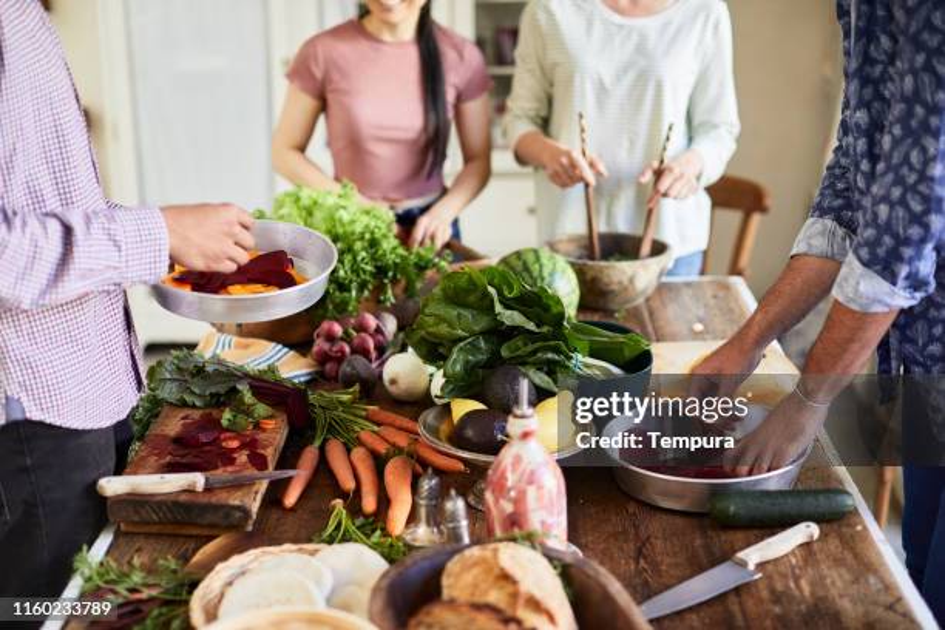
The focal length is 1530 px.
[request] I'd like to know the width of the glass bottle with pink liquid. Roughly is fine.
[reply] About 0.1 m
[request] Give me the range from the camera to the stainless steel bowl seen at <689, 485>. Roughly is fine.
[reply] About 2.2 m
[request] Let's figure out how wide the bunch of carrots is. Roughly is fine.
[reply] About 0.3 m
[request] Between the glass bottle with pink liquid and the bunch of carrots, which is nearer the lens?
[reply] The glass bottle with pink liquid
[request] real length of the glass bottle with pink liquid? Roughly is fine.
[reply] About 0.2 m
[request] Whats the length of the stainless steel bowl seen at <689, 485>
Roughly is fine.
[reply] About 0.3 m
